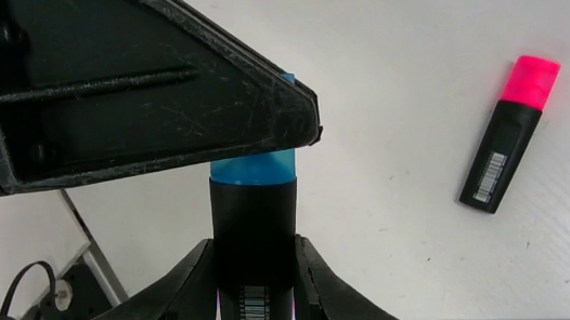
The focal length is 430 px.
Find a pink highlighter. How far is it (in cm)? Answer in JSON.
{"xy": [516, 116], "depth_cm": 27.2}
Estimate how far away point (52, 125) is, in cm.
11.5
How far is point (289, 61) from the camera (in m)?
0.360
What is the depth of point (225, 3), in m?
0.394
